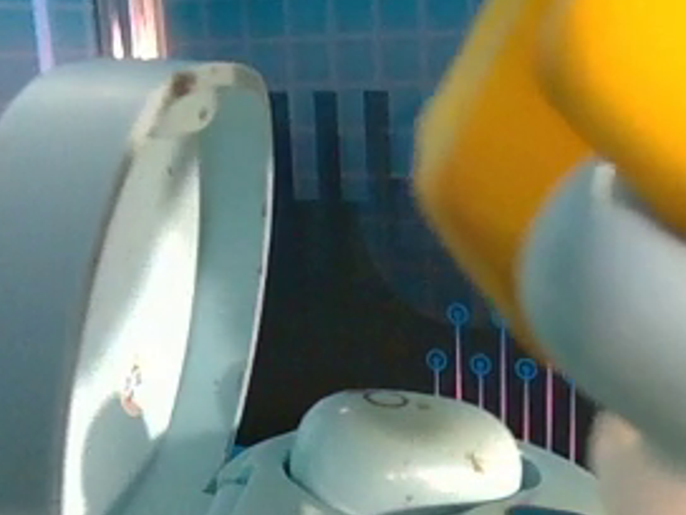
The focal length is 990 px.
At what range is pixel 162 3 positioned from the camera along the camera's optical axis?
2.694 ft

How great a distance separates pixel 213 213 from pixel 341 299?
70.8cm

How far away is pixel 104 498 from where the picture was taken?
0.255 feet

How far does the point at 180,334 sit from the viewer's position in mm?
95

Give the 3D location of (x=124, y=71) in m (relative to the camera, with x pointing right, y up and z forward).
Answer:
(-0.014, 0.012, 0.065)

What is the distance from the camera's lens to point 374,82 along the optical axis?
2.463ft

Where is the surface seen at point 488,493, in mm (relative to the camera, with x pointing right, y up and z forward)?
(12, -20, 82)

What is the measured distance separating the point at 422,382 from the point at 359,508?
27.95 inches

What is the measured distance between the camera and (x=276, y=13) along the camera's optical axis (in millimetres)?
778

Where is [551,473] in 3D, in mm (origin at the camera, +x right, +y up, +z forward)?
(19, -20, 89)

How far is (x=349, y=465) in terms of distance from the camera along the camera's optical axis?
0.270 feet

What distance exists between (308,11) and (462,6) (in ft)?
0.411

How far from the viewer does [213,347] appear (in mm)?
98

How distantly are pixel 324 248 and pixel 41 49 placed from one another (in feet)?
0.858

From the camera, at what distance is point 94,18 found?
81.0 centimetres

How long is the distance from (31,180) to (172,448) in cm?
4.2

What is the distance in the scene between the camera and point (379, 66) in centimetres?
74.6
